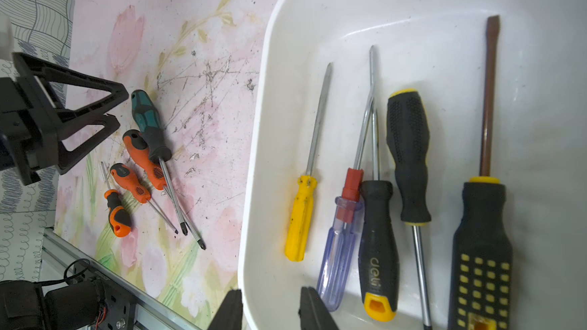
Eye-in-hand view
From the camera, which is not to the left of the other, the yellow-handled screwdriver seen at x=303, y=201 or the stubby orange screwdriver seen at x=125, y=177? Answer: The yellow-handled screwdriver
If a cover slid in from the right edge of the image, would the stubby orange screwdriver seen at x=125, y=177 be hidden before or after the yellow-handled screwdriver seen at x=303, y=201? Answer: After
